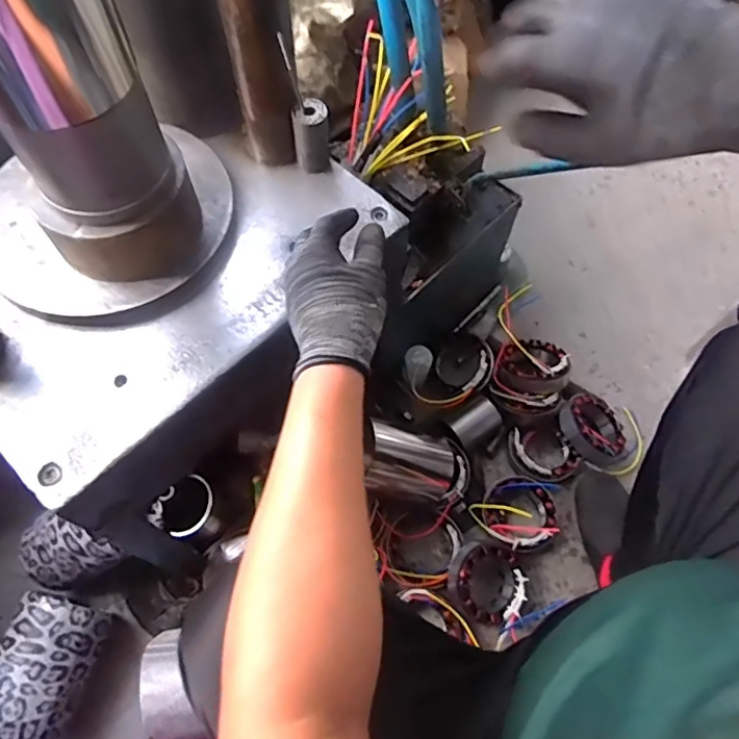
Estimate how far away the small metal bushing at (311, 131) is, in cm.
65.6
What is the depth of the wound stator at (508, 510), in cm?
90.2
